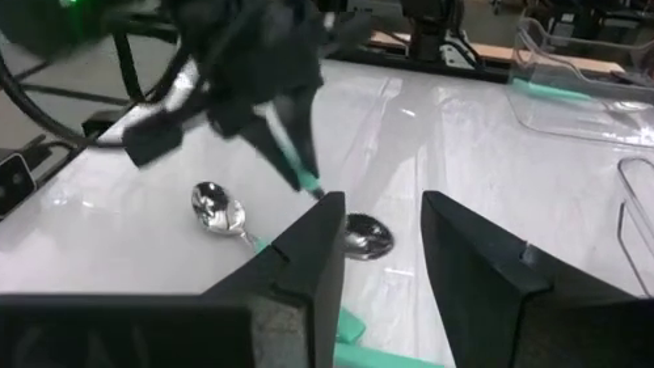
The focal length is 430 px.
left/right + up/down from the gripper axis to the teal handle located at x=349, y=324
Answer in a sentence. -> The alignment correction needed for the teal handle located at x=349, y=324 in the gripper's frame is 0.005m left and 0.166m down.
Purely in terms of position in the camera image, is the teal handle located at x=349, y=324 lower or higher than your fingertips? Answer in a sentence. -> In the camera image, the teal handle located at x=349, y=324 appears lower than the fingertips.
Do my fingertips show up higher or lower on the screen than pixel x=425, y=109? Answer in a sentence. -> The fingertips are lower in the picture.
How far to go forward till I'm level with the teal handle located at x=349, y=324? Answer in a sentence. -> The gripper's remaining advance to be level with the teal handle located at x=349, y=324 is 0.127m.
